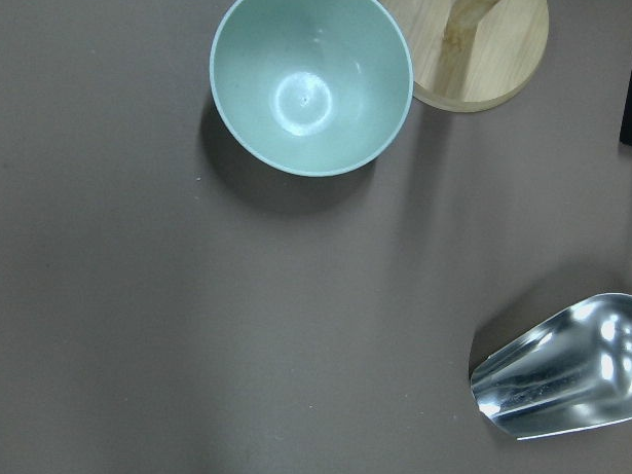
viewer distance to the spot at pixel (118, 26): 35 cm
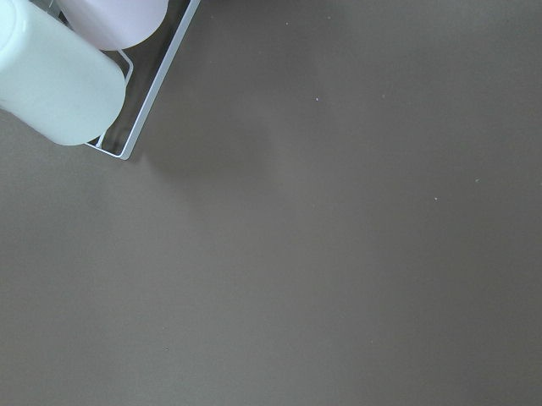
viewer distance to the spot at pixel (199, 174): 36 cm
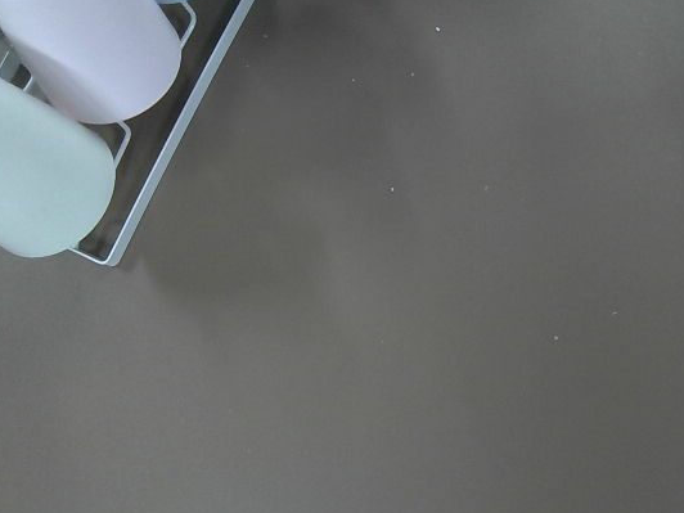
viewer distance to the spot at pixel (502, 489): 35 cm
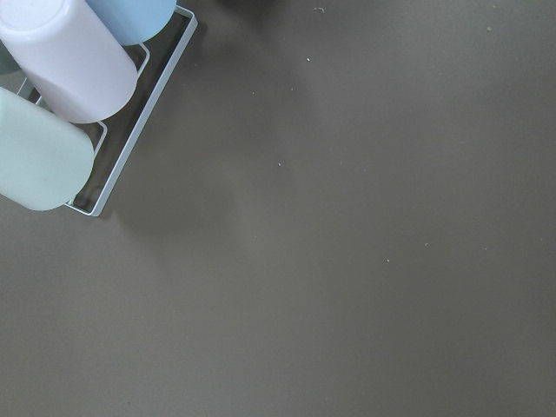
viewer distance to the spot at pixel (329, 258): 37 cm
